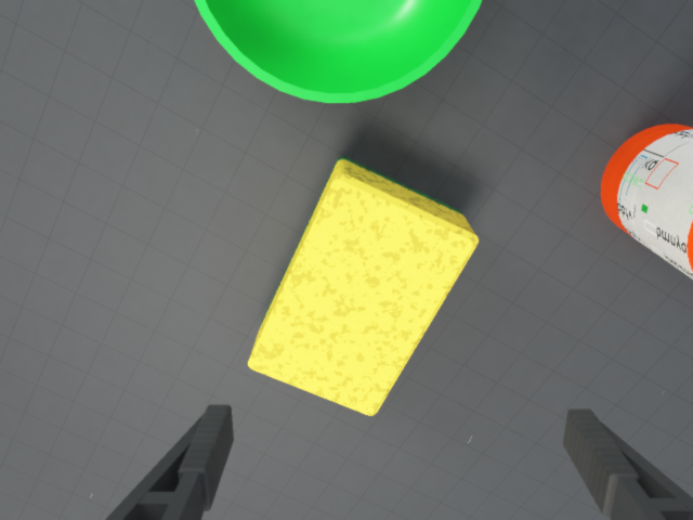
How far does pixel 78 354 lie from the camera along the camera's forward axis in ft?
0.811

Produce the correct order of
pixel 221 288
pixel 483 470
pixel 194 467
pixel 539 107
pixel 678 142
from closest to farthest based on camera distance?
pixel 194 467, pixel 678 142, pixel 539 107, pixel 221 288, pixel 483 470

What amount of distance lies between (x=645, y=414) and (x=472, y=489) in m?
0.091

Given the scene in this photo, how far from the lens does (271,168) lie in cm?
21.4

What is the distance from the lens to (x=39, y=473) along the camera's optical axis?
27.4cm

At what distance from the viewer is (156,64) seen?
0.655 feet

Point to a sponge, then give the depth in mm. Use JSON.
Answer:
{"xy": [361, 287], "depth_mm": 196}

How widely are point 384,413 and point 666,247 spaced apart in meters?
0.142

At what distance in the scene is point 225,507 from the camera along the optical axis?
0.921ft

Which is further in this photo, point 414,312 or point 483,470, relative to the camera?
point 483,470

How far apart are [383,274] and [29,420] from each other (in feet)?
0.637

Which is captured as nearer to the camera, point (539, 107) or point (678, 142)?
point (678, 142)

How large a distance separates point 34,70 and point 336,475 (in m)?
0.222

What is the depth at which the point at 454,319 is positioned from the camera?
23.8cm

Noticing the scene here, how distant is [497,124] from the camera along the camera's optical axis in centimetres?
20.6

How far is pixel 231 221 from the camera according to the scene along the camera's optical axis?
22.2cm

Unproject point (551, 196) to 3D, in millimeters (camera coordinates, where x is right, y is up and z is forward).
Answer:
(82, 25, 216)

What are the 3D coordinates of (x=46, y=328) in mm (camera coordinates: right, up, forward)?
(-135, -31, 242)
